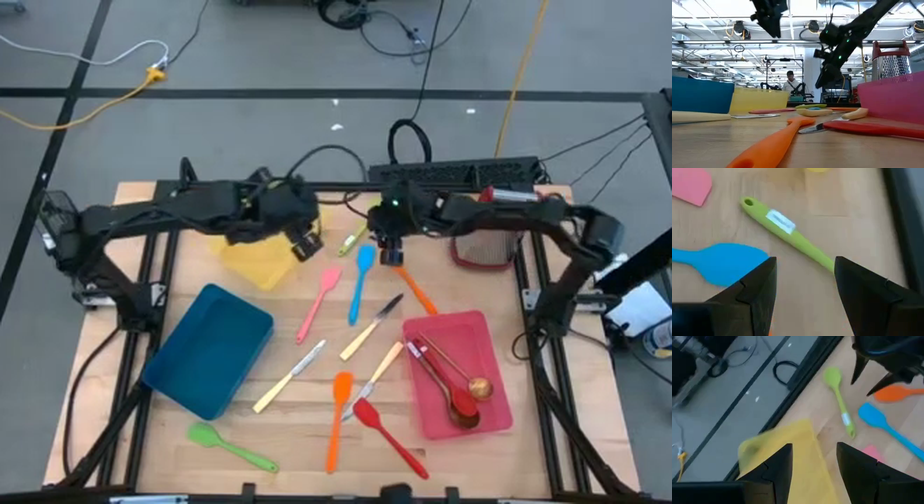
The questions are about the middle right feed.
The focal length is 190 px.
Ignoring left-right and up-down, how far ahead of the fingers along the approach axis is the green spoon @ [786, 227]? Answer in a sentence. In the pointing direction, the distance still to close between the jaws and the green spoon @ [786, 227] is 73 millimeters.
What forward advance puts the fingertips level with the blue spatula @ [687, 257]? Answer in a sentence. In the gripper's forward direction, the gap from the tips to the blue spatula @ [687, 257] measures 45 millimeters.
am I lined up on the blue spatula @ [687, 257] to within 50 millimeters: no
